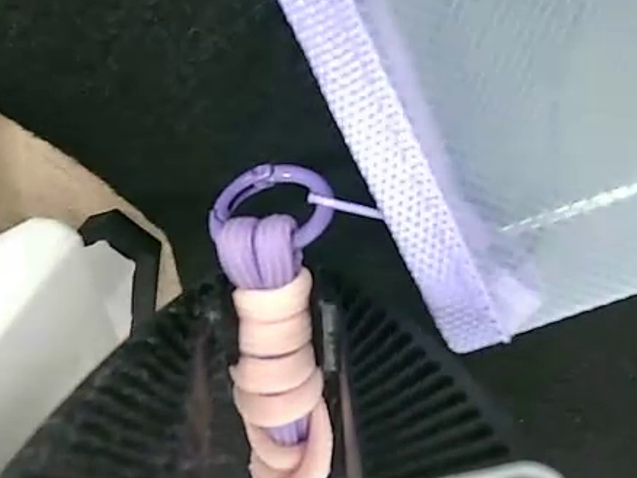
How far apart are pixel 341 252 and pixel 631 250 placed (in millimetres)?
60

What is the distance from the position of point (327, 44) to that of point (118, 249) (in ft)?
0.223

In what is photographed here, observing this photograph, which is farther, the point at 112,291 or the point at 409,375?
the point at 112,291

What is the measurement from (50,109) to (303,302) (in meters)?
0.069

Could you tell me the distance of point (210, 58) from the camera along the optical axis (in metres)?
0.130

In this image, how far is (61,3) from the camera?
5.11 inches

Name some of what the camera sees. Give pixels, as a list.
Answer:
- purple ring (271, 195)

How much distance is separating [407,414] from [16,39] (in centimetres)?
10.7

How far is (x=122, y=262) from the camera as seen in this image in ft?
0.486

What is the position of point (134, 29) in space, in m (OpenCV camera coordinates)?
(-0.036, -0.041, 0.130)

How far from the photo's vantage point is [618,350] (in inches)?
5.67

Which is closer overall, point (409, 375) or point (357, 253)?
point (409, 375)

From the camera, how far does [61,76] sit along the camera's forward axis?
0.137 m

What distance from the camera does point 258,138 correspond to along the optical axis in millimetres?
136

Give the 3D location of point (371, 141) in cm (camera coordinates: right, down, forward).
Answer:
(1.0, -1.8, 12.0)

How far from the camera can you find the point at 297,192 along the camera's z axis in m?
0.142

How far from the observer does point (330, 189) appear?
0.445 ft
